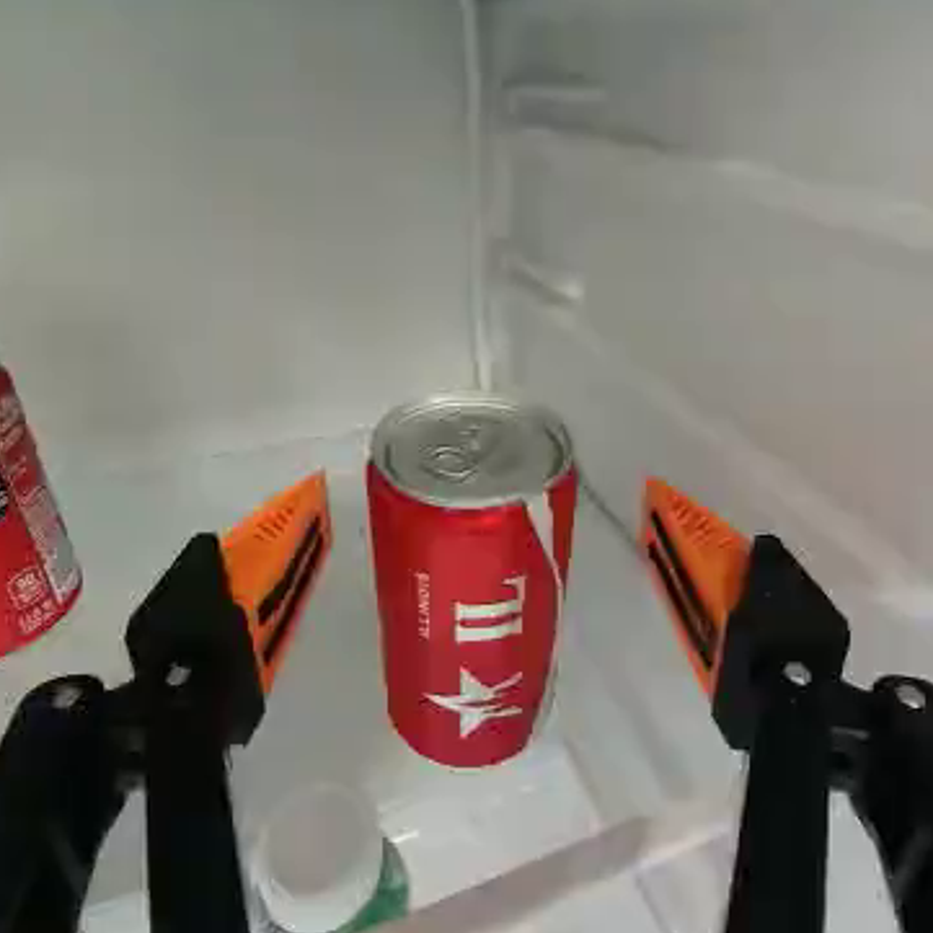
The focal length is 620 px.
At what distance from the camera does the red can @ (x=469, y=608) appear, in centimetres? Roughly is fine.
16
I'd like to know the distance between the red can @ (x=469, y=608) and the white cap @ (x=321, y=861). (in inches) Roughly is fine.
4
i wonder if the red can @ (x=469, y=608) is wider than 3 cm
Yes.
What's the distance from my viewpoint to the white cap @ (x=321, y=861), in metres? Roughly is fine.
0.19
